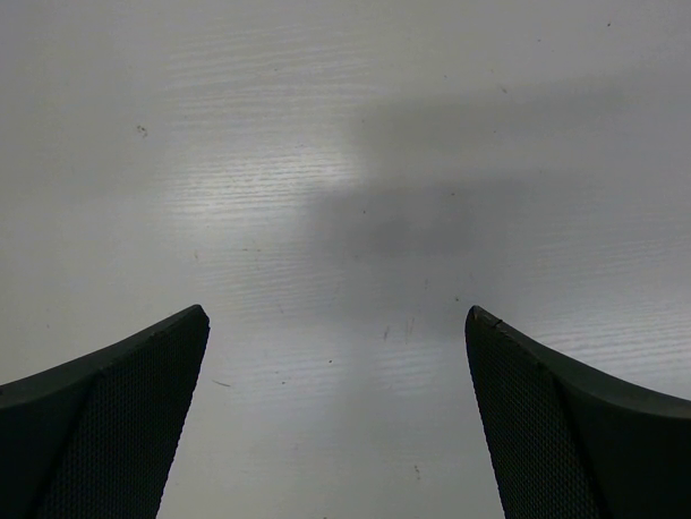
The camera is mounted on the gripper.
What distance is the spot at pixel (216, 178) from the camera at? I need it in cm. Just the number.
27.4
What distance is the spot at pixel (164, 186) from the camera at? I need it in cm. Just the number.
27.7
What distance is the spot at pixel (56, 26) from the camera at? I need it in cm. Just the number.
26.2
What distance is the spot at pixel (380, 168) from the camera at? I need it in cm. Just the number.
26.7
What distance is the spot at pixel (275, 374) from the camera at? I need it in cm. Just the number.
29.8
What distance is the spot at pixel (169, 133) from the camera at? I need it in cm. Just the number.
27.0
